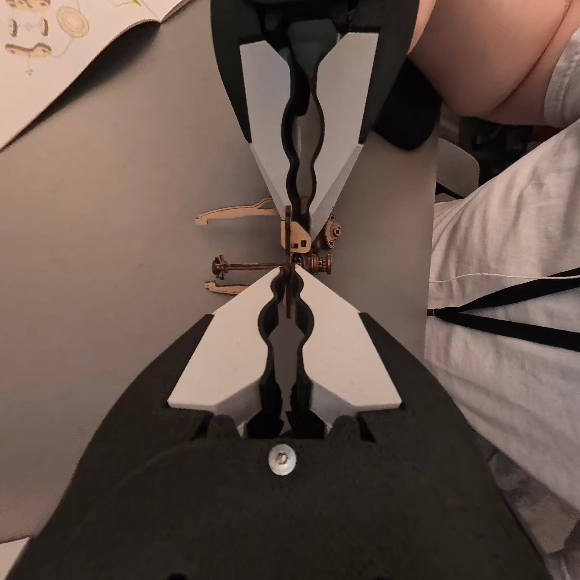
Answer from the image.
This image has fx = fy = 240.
How far back is the spot at x=459, y=380 relative to the spot at x=347, y=393, as seen by the camera? -> 19.2 cm
From this vantage point, how far off is the spot at x=224, y=317? -> 9.4 cm
For this image, determine the depth of the spot at x=472, y=359. -> 24.9 cm
From this vantage point, how far off is the spot at x=59, y=369? -> 15.0 cm
Depth reading at the spot at x=87, y=427? -> 15.6 cm
what depth is the spot at x=35, y=137 at -> 14.5 cm
